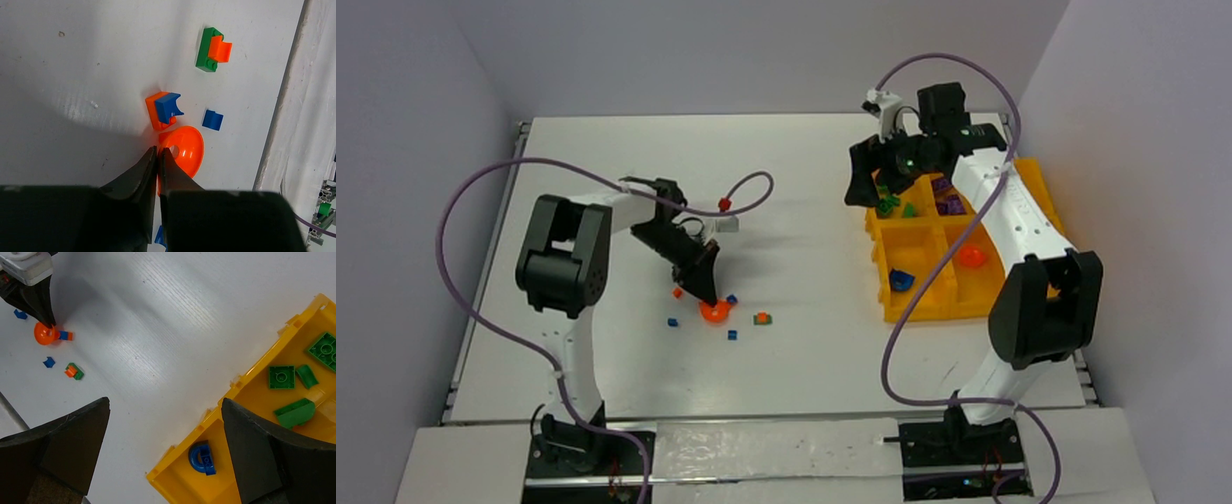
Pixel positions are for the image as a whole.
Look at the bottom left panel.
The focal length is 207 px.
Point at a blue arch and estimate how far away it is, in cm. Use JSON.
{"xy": [202, 457], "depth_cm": 31.3}
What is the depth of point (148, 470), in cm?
36.3
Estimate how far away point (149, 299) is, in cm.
33.7
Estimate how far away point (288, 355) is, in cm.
28.4
